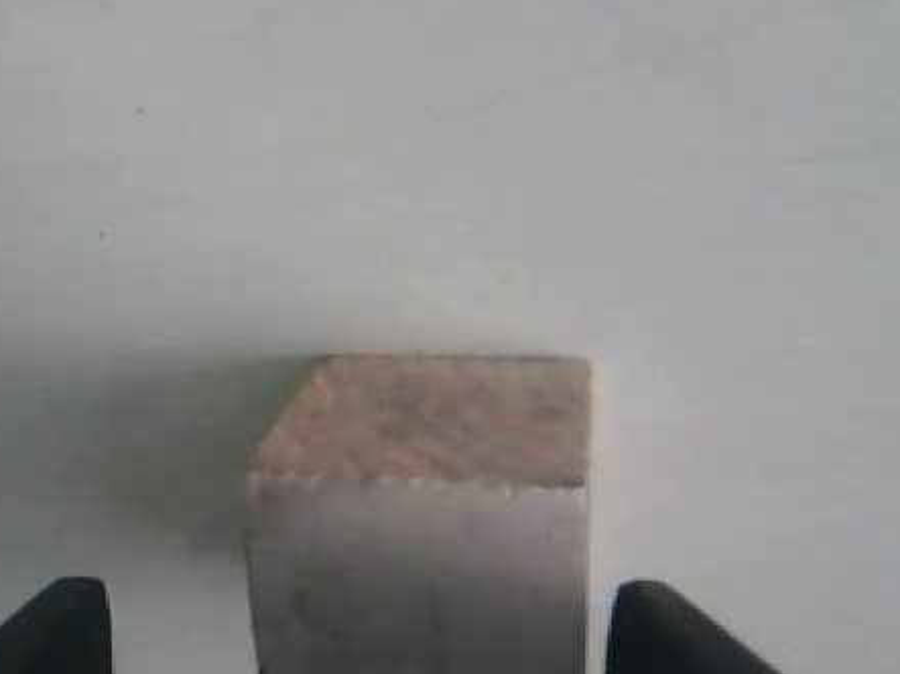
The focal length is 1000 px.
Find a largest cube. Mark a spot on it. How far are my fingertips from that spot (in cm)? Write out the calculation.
Where the fingertips would meet: at (370, 656), depth ≈ 12.0 cm
Largest cube: at (421, 496), depth ≈ 10.9 cm
Ahead = object depth − fingertip depth = 10.9 − 12.0 = -1.1 cm
Right of the fingertips ≈ 0.5 cm
Down from the fingertips ≈ -2.0 cm
Straight-line distance = √(ahead² + right² + down²) = √((-1.1)² + 0.5² + (-2.0)²) = 2.3 cm
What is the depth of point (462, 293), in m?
0.14
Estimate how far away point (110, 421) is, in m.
0.16
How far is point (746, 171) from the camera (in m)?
0.13
